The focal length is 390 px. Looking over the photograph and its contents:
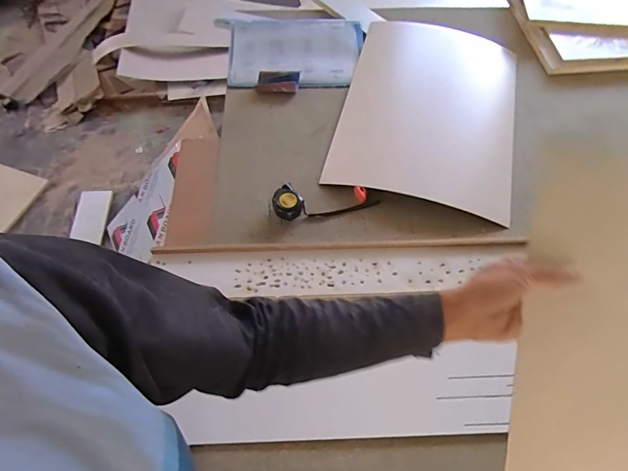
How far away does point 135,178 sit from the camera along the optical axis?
1825mm

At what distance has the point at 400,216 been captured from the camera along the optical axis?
81.2 centimetres

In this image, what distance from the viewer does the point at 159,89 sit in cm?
196.3

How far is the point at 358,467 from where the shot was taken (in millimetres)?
583

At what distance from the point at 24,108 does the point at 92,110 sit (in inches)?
14.03

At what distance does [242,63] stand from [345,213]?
51.1cm

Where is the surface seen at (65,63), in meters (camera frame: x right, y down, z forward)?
(-1.394, -0.964, 2.196)

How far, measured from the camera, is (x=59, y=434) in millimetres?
222

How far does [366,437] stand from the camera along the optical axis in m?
0.600

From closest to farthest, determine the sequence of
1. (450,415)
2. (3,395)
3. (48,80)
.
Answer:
1. (3,395)
2. (450,415)
3. (48,80)

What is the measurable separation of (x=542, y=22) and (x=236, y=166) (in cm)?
85.6

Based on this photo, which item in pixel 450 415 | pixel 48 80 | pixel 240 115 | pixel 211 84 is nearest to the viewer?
pixel 450 415

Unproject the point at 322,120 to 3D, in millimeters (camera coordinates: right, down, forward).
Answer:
(19, -261, 887)

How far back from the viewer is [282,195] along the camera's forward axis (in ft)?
2.520

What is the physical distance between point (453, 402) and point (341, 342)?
13.12 inches

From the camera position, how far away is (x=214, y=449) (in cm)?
59.2

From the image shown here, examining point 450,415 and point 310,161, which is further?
point 310,161

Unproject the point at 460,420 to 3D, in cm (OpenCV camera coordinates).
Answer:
(22.8, 28.9, 61.1)

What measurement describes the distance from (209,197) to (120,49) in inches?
65.15

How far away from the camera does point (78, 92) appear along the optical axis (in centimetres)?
216.9

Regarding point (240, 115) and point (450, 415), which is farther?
point (240, 115)

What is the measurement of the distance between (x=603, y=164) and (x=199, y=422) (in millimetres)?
780

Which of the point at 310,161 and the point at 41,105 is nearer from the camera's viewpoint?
the point at 310,161
